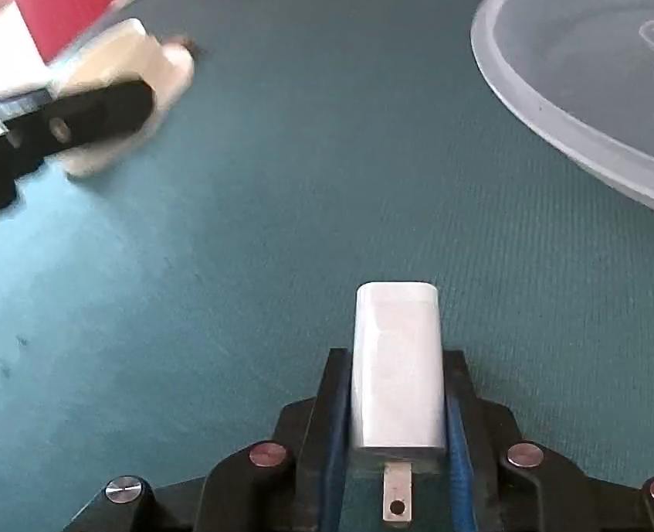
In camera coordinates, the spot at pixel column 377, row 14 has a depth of 28.6 centimeters.
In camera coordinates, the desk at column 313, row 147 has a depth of 21.5 centimeters.
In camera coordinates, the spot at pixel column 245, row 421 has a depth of 14.6 centimeters.
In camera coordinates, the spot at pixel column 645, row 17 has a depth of 19.2 centimeters.
